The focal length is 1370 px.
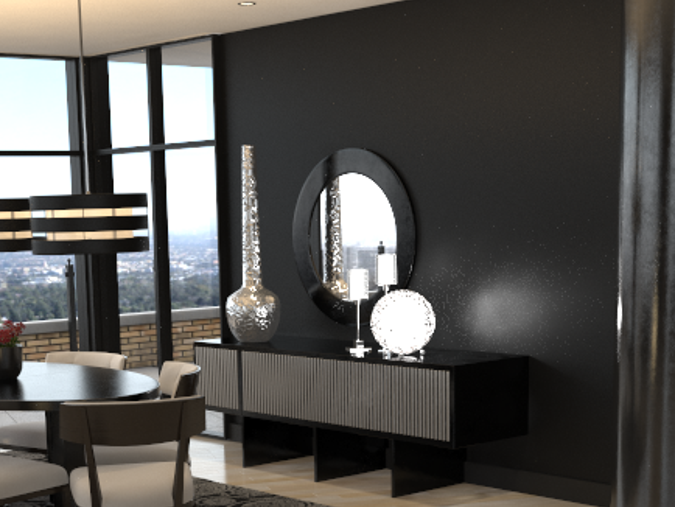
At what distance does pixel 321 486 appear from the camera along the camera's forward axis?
7.86 m

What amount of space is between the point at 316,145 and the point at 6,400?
3.24 m

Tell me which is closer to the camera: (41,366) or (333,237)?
(41,366)

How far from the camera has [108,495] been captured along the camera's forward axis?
583cm

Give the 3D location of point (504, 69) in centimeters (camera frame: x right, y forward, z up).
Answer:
(88, 764, 96)

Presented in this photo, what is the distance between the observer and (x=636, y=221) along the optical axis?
6222 mm

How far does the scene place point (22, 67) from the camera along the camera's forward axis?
1018 centimetres

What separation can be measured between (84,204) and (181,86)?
3795 millimetres

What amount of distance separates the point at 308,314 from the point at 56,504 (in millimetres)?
2717

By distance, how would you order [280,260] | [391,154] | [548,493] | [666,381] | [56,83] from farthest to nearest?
[56,83] → [280,260] → [391,154] → [548,493] → [666,381]

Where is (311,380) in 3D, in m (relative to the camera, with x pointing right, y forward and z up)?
(-0.15, 7.95, -0.73)

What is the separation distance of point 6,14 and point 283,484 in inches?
124

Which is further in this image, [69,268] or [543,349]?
[69,268]

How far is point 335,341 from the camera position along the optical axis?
8.56m

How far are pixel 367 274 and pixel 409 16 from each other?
1.50m

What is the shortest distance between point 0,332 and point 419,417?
224 cm

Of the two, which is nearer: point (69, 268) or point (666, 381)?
point (666, 381)

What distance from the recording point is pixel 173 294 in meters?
9.90

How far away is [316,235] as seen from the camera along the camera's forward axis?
8.75 metres

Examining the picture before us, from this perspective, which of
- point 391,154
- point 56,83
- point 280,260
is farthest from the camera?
point 56,83

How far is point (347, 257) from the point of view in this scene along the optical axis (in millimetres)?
8547

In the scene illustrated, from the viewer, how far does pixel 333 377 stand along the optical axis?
7821mm

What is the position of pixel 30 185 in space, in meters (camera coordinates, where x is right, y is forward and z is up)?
(-2.27, 10.22, 0.50)
